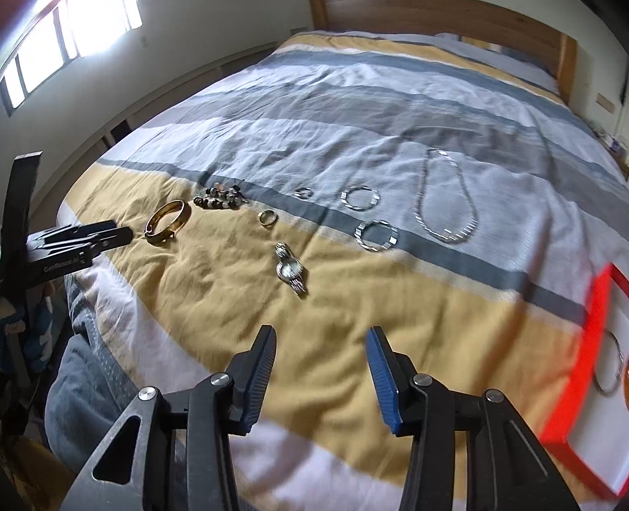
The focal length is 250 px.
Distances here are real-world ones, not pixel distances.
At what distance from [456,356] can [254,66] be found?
4.667 feet

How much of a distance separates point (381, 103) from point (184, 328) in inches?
20.09

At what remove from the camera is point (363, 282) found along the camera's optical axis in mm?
208

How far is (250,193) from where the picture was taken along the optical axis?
0.298m

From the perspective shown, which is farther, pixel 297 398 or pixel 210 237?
pixel 210 237

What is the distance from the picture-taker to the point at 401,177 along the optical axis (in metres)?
0.281

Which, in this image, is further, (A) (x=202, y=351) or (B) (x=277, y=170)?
(B) (x=277, y=170)

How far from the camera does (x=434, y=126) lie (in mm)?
349

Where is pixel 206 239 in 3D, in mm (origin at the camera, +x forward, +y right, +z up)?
(263, -121, 19)

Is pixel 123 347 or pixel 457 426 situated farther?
pixel 123 347

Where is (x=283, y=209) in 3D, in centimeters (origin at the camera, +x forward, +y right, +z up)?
(27.5, -3.5, 5.1)

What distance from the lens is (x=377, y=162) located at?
0.306 m

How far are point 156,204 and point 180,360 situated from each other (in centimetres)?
25.7

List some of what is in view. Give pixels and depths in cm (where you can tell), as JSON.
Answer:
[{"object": "silver hoop", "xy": [610, 369]}, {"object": "small rings", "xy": [268, 217]}, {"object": "chain necklace", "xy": [445, 199]}, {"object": "watch", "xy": [290, 268], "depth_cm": 23.0}, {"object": "red tray", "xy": [595, 316]}]

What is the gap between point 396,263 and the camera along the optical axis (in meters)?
0.212

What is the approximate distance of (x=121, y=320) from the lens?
20.8cm

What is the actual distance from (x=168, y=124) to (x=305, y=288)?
0.743m

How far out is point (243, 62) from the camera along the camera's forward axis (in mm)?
1498
